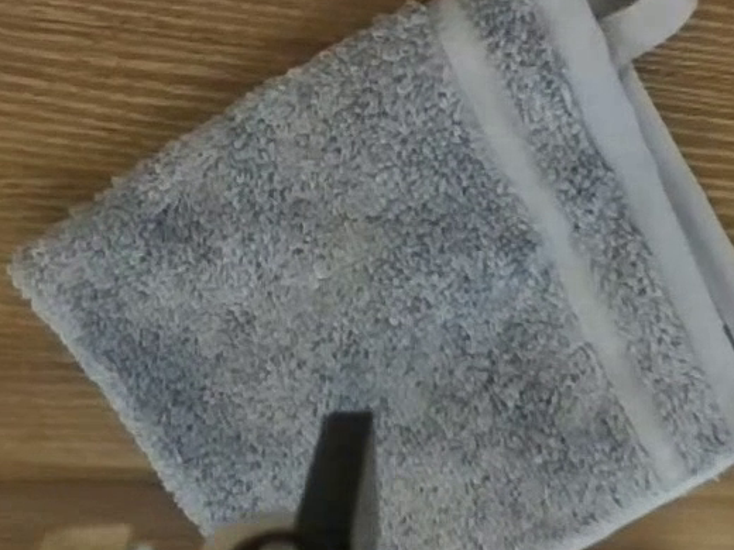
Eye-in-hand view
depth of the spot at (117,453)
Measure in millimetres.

331

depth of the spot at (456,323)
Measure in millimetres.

296

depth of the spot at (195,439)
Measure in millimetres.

313

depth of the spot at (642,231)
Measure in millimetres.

279

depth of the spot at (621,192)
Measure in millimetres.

276

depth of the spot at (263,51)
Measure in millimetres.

283

